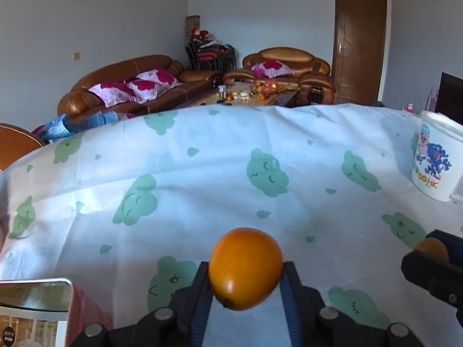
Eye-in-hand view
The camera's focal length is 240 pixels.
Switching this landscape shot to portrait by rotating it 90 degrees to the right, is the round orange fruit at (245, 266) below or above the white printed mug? above
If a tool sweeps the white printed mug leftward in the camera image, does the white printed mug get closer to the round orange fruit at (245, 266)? yes
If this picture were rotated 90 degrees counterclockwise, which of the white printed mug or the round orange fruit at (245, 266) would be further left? the white printed mug
